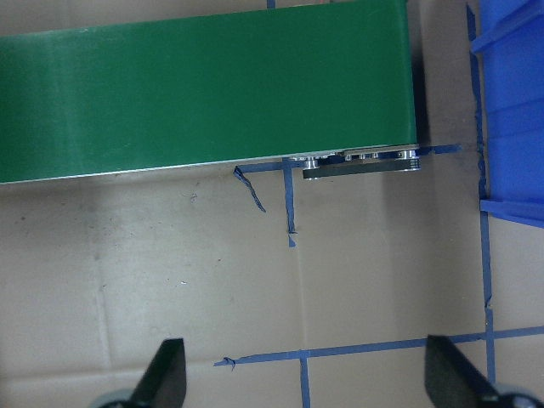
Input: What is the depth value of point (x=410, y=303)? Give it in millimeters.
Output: ~497 mm
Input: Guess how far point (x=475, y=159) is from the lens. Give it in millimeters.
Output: ~485 mm
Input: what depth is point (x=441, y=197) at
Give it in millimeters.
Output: ~488 mm
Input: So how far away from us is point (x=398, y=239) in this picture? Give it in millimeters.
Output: ~491 mm
